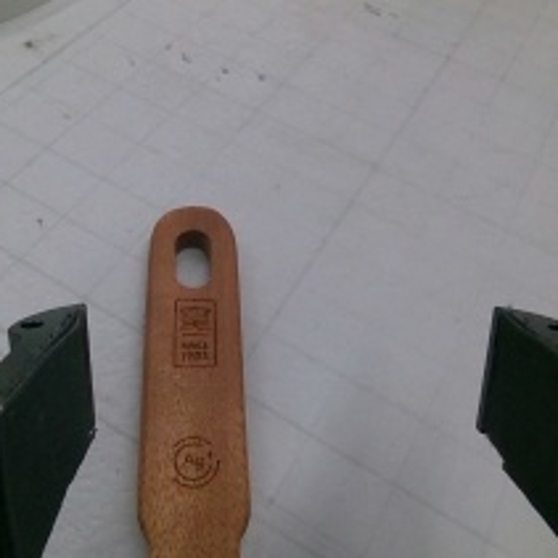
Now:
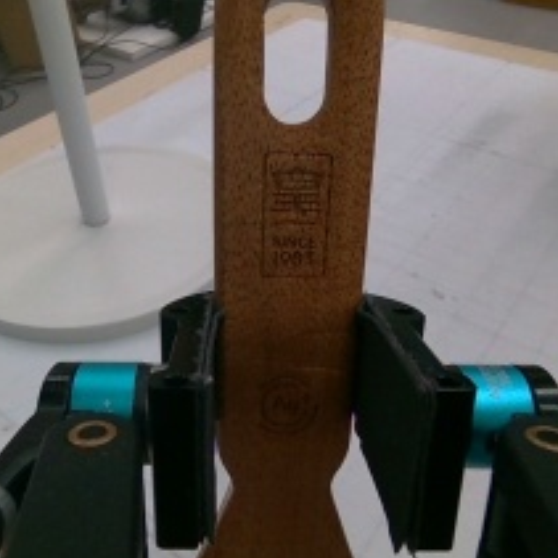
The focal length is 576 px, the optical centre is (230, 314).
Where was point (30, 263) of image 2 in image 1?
out of view
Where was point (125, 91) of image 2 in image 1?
out of view
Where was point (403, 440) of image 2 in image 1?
on the gripper
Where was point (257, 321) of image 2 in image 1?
moved
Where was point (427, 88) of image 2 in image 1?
out of view
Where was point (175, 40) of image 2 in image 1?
out of view
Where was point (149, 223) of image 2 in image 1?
out of view
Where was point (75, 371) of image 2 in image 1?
on the gripper
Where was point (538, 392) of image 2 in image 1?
on the gripper
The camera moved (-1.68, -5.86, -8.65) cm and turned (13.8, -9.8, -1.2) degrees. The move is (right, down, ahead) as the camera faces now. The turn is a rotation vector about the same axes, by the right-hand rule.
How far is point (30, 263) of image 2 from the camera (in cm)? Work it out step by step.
In image 1: out of view, so can't triangulate
Estimated depth ≈ 36.5 cm
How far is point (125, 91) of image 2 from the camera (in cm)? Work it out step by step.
In image 1: out of view, so can't triangulate
Estimated depth ≈ 57.2 cm
